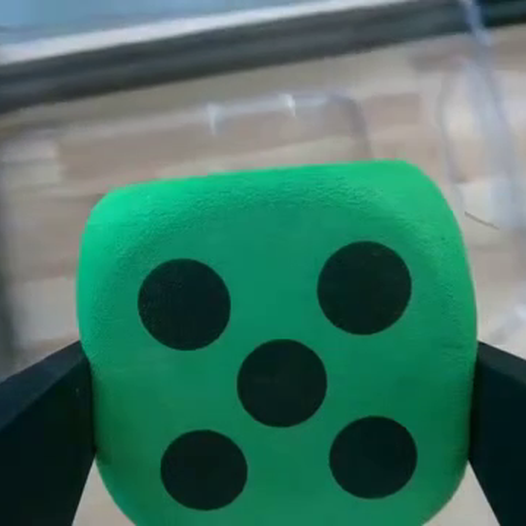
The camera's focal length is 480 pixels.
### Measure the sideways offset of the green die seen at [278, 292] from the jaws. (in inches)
left 0.1

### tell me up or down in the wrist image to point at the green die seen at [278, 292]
up

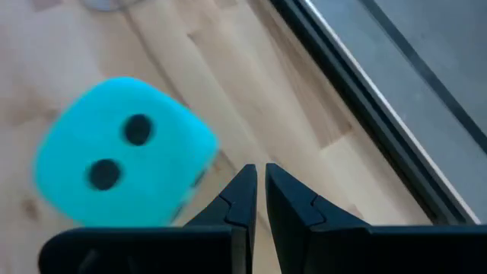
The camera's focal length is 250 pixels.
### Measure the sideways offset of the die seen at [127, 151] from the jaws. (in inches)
left 2.8

